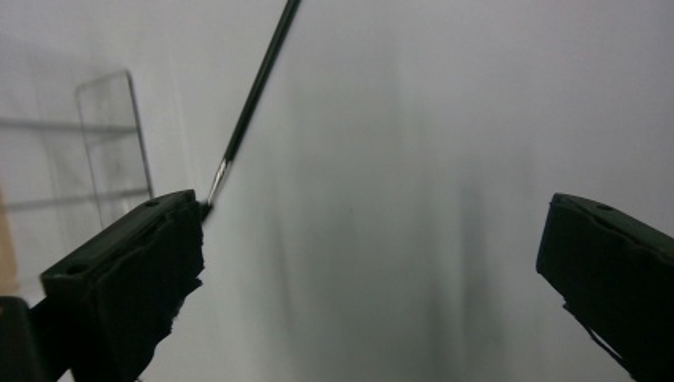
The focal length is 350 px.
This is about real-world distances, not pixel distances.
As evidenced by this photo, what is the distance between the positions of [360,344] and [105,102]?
0.232 m

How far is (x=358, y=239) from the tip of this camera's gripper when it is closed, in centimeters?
7.2

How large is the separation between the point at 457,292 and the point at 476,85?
0.097 metres

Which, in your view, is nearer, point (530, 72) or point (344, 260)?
point (530, 72)

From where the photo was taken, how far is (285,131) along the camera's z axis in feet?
0.627

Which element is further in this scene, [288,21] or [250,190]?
[250,190]

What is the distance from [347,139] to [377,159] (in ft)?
0.063

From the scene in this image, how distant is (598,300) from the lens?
0.233 ft

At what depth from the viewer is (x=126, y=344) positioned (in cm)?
6.0

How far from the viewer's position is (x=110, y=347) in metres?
0.056

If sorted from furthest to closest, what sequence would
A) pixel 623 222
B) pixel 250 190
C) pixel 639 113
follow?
pixel 250 190 > pixel 639 113 > pixel 623 222

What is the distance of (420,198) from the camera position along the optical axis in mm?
168

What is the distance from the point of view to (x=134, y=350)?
0.062 metres

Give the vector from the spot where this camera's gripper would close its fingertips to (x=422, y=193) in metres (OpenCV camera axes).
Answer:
(0.031, -0.005, 0.055)

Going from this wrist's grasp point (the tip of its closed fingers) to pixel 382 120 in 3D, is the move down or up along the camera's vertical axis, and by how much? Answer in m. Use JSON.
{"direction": "up", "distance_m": 0.042}

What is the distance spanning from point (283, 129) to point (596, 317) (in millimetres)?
158

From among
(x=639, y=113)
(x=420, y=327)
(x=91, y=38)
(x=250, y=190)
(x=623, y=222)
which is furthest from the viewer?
(x=91, y=38)

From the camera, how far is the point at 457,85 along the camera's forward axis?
0.513ft

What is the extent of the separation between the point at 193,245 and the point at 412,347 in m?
0.137

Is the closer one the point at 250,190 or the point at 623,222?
the point at 623,222

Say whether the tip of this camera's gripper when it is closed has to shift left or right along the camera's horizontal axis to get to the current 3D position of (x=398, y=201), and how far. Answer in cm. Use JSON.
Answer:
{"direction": "right", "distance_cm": 2.1}

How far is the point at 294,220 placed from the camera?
195 mm

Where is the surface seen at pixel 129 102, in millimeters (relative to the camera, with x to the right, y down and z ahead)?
(-138, -59, 229)

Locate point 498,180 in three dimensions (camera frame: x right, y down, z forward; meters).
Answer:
(0.073, -0.004, 0.154)

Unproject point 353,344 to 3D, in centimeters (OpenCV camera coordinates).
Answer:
(1.0, 8.5, 18.9)

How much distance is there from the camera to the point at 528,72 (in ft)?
0.477

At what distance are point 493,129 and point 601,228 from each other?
0.092 m
